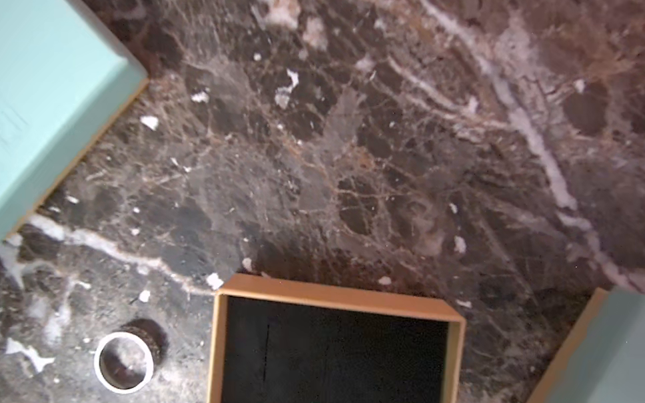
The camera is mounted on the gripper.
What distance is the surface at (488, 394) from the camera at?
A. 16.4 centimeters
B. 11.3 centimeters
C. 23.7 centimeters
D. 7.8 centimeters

A

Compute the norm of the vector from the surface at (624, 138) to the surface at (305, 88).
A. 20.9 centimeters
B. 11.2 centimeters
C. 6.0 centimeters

B

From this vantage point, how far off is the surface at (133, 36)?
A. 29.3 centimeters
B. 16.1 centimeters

B

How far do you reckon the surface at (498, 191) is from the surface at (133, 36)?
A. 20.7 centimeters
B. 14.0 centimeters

B

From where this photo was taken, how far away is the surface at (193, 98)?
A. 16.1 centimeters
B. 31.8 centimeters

A

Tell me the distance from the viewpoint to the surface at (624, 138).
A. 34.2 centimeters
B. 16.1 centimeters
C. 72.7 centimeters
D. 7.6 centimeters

B

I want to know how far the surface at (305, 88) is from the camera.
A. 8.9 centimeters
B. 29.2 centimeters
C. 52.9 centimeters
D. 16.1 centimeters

D

